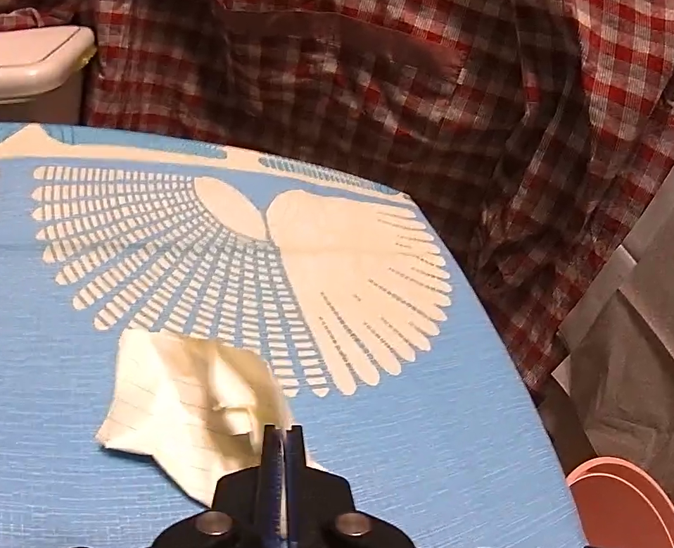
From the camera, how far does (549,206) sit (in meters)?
0.44

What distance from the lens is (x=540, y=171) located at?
0.42 m

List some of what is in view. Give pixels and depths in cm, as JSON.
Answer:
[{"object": "crumpled white tissue", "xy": [193, 406], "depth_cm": 14.8}]

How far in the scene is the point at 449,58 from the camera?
1.438 feet

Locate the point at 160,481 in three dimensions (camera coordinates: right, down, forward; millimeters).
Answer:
(-63, 75, 135)

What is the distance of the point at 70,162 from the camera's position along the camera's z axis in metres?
0.22

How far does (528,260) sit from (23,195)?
1.630ft

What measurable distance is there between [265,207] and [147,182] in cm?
7.5

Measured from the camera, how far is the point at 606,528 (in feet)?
1.01

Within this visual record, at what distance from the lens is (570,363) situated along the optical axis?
448 mm

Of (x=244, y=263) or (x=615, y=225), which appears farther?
(x=615, y=225)

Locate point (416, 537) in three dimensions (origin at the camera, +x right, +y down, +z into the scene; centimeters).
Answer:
(3.5, 10.3, 14.8)

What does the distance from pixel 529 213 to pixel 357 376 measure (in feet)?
1.13

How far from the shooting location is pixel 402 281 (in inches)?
10.55

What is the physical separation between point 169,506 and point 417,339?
0.15 metres

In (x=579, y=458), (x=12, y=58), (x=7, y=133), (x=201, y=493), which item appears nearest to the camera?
(x=201, y=493)

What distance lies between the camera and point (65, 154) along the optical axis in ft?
0.72
